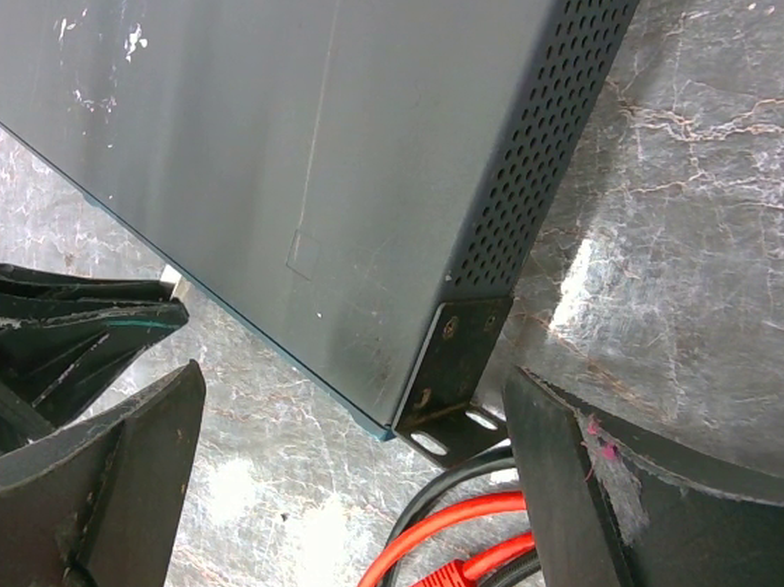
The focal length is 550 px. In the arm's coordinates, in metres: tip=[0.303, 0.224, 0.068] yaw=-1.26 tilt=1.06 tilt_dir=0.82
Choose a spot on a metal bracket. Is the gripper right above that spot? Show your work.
Metal bracket: pixel (439, 422)
Where the gripper would land: (381, 375)
Error right in the picture ~ 0.006 m
Error up in the picture ~ -0.016 m
Picture right, in the arm's axes = (cos(yaw), sin(yaw)) = (cos(-1.26), sin(-1.26)) = (0.306, -0.952)
Picture up, in the arm's axes = (-sin(yaw), cos(yaw)) = (0.952, 0.306)
Move = error right * picture right + error up * picture up = 0.006 * (0.306, -0.952) + (-0.016) * (0.952, 0.306) = (-0.013, -0.011) m
New position = tip + move = (0.303, 0.224) + (-0.013, -0.011) = (0.290, 0.213) m
Distance to move = sqrt((-0.013)**2 + (-0.011)**2) = 0.017 m
Lined up (within 0.02 m)? 0.017 < 0.02, so yes
